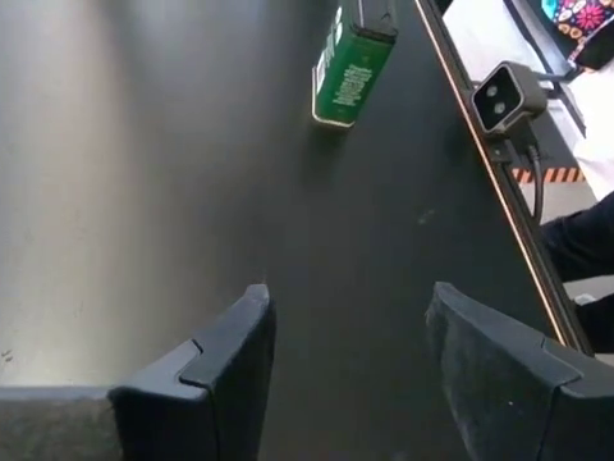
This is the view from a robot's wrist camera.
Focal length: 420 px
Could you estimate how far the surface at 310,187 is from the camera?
284 millimetres

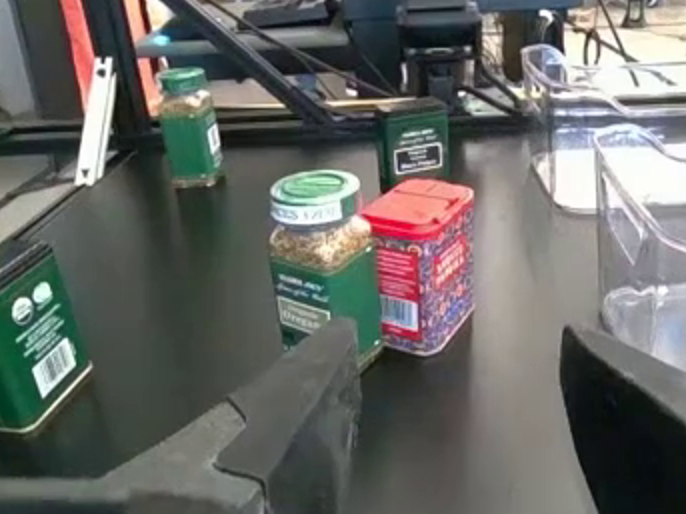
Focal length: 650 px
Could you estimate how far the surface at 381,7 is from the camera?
1085 millimetres

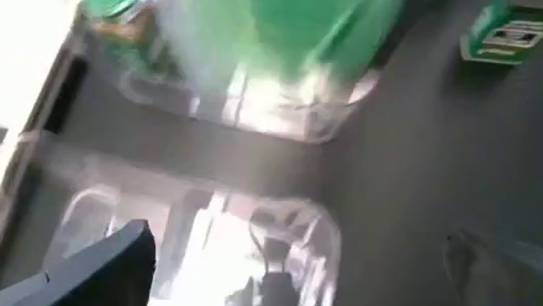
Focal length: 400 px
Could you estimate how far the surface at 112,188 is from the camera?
372 millimetres

